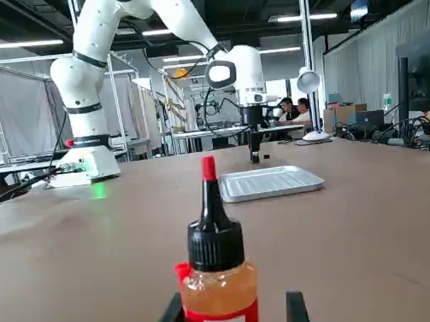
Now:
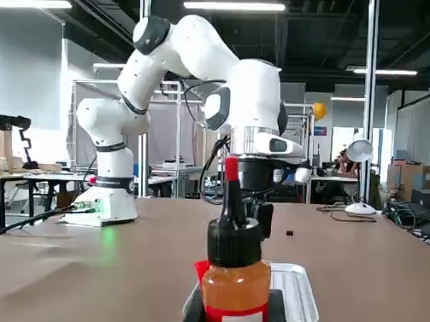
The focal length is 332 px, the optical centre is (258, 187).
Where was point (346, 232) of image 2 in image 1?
[313, 149]
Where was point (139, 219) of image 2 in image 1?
[123, 175]
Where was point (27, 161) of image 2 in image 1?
out of view
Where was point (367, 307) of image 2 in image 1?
[353, 174]
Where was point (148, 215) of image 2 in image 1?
[128, 171]
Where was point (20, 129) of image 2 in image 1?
out of view
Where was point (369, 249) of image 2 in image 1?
[337, 153]
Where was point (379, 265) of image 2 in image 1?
[350, 158]
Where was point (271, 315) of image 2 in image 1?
on the gripper
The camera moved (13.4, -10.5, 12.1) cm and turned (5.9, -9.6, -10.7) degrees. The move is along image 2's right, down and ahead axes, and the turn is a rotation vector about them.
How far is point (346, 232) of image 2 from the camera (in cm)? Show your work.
In image 1: (313, 149)
Lens distortion: small
Without the rotation = (313, 149) rotated by (-5.9, 9.6, 10.7) degrees = (375, 199)
Shift in y = 199 - 232 = -33 px
Pixels from centre = 199 - 187 = 12 px
Depth = (focal length · move down - pixels from centre · move ahead) / shift = (332 · (-10.5) - 12 · 12.1) / (-33) = (-3486 - 145.2) / (-33) = -3631.2 / (-33) = 110.0 cm
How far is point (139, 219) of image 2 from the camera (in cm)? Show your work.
In image 1: (123, 175)
Lens distortion: small
Without the rotation = (123, 175) rotated by (-5.9, 9.6, 10.7) degrees = (185, 190)
Shift in x = 185 - 139 = 46 px
Pixels from centre = 185 - 258 = -73 px
Depth = (focal length · move right - pixels from centre · move ahead) / shift = (332 · 13.4 - (-73) · 12.1) / 46 = (4448.8 - (-883.3)) / 46 = 5332.1 / 46 = 115.9 cm
